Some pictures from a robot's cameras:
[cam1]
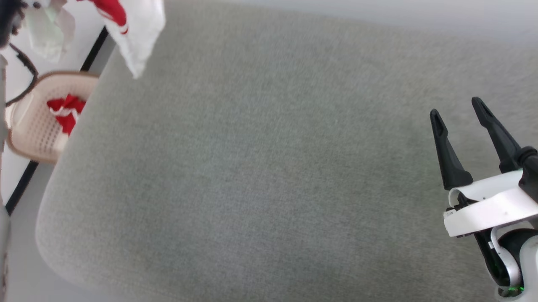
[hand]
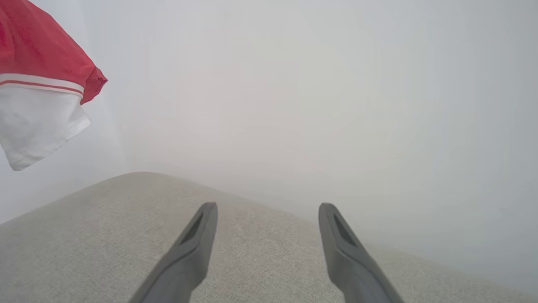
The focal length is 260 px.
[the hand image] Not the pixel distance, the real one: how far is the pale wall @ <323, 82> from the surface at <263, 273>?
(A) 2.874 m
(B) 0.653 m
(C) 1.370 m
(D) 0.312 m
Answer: (D)
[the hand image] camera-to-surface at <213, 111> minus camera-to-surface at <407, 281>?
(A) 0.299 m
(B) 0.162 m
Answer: (A)
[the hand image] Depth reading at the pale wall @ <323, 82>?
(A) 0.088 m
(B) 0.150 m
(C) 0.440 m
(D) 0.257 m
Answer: (C)
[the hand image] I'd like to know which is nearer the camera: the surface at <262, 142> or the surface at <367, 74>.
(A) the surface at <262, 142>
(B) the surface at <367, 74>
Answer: (B)
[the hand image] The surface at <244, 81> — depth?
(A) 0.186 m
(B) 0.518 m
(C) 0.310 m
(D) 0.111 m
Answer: (B)
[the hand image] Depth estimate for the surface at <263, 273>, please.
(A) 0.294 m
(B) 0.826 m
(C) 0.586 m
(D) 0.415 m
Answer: (A)
